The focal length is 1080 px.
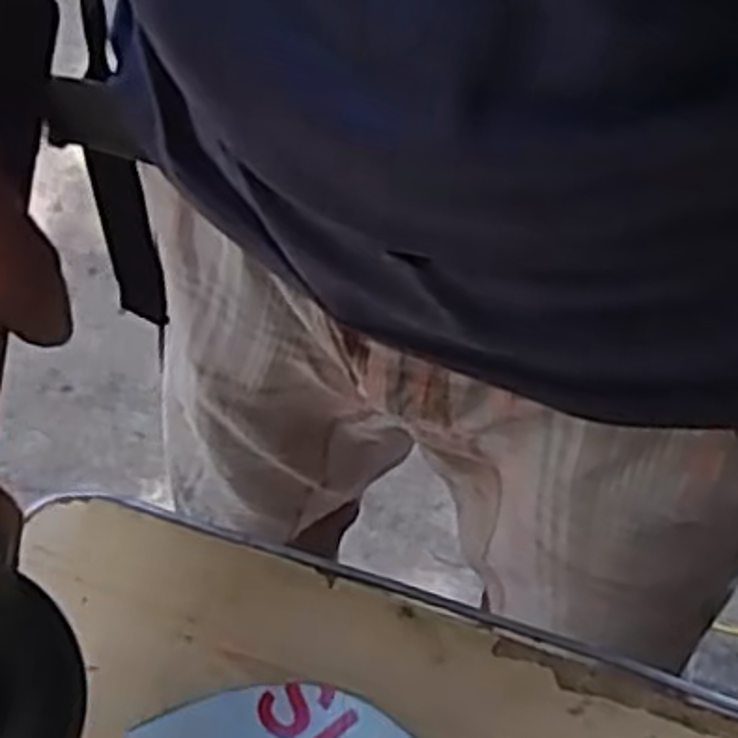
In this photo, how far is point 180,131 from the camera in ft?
1.390

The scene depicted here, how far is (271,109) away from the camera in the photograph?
29.9cm

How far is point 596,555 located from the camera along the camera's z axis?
0.487 meters

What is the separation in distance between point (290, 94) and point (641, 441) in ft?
0.641

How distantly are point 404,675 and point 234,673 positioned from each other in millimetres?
70

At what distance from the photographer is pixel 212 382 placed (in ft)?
1.842

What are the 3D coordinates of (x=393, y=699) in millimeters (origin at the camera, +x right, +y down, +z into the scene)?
(10, 133, 418)

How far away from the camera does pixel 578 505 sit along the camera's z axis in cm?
46.3

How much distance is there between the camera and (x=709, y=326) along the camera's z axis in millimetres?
344

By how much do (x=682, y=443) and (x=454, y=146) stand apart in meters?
0.182

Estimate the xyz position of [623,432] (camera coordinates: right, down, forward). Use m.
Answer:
(0.096, 0.025, 0.407)

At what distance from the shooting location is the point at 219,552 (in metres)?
0.453

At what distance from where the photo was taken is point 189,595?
44.3 centimetres

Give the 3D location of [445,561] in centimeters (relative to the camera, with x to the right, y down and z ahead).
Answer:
(8.9, 22.5, 122.5)

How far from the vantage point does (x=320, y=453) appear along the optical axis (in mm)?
659

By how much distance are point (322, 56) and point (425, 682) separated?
0.248 meters

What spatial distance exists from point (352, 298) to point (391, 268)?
0.110 ft
